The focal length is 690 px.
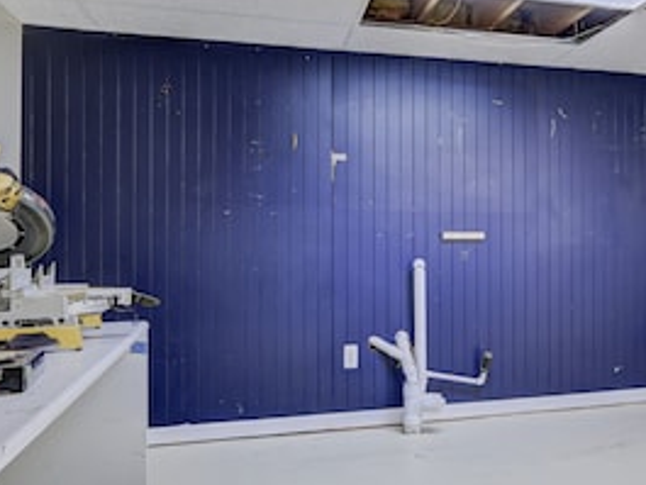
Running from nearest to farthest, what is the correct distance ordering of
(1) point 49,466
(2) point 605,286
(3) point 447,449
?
(1) point 49,466
(3) point 447,449
(2) point 605,286

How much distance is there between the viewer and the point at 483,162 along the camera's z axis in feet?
13.9

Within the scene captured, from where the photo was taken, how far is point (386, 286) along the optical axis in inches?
165

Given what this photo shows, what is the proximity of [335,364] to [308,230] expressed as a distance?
81cm

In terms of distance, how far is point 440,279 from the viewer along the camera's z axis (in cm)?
421

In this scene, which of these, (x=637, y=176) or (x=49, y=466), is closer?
(x=49, y=466)

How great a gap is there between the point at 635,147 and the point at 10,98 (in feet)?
12.0

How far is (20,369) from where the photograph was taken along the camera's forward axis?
1878 mm

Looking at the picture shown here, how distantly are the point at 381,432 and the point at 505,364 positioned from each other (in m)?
0.90

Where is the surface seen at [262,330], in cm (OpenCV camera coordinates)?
(-30, 50, 415)

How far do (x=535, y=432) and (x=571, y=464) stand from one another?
59 centimetres

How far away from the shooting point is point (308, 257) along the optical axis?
4177 mm

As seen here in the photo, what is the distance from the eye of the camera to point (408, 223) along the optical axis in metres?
4.20

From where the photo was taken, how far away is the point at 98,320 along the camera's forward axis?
2.99 m

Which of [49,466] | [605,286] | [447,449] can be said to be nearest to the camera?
[49,466]

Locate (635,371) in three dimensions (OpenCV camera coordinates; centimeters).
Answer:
(212, 89, 433)

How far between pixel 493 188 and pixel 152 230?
6.56 feet

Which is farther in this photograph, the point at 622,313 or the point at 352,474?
the point at 622,313

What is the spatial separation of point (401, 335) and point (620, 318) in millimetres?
1569

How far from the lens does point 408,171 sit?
4201mm

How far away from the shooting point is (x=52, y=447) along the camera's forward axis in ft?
10.2

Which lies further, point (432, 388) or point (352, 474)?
point (432, 388)

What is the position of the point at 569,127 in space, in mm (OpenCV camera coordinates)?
(1643, -765, 4307)
